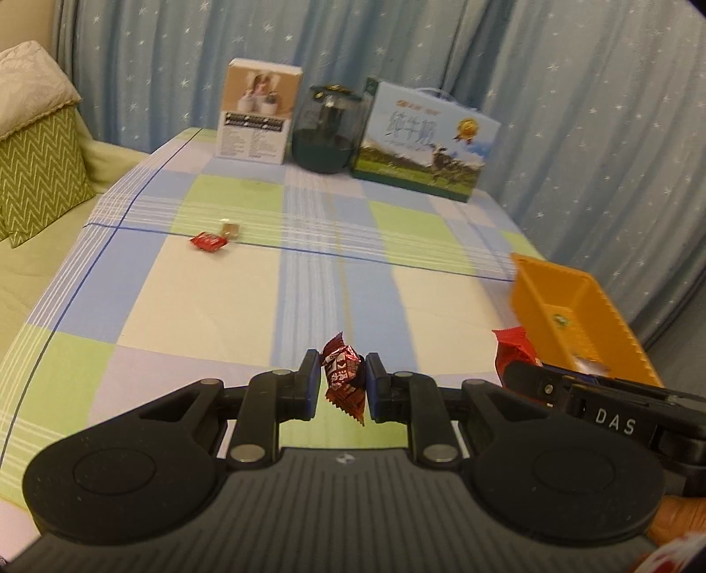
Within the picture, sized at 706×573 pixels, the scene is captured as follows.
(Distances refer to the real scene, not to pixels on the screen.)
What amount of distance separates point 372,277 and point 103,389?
32.5 cm

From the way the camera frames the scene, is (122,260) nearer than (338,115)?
Yes

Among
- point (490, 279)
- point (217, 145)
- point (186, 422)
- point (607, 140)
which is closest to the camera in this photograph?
point (186, 422)

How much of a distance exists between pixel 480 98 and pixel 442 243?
0.481 m

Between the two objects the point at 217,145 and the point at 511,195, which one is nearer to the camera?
the point at 217,145

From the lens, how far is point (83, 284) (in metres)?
0.276

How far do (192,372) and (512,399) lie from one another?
0.249m

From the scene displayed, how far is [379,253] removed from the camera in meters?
0.455

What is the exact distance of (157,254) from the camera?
0.341 m

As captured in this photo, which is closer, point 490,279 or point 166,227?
point 166,227

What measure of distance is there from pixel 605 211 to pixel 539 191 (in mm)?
301

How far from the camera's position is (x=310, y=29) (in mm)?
691

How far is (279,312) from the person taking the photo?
330mm

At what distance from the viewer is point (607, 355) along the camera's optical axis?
1.274 feet

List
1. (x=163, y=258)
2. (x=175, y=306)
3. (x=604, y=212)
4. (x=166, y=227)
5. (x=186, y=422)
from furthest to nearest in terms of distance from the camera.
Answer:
(x=604, y=212), (x=166, y=227), (x=163, y=258), (x=175, y=306), (x=186, y=422)

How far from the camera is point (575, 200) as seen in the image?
0.801m

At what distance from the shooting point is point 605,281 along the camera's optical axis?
3.074 ft

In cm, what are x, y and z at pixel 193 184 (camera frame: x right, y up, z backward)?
(-23.8, 14.9, -46.9)

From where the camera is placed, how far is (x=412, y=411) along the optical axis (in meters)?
0.079

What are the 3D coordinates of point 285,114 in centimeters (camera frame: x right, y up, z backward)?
(-10.7, 29.7, -53.9)

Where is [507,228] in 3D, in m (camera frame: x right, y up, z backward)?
(0.363, 0.113, -0.665)

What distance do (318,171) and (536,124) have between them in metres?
0.622

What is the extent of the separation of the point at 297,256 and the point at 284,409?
32.0cm
